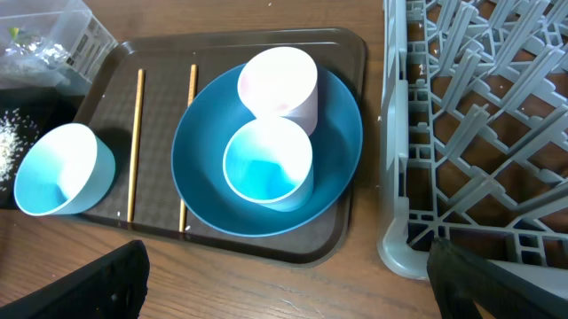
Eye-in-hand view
I need to line up with the light blue cup at (66,172). How far sideways in inches?
=> left 12
I need to line up with the grey lattice plastic rack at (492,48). How far sideways in inches?
=> right 9
I need to line up with the round blue plate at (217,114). How far sideways in inches?
=> left 3
How far ahead along the tool axis is the round blue plate from the TCP in inches? Number only.
=> 10
in the cam frame, jaws up or down toward the grey lattice plastic rack
=> up
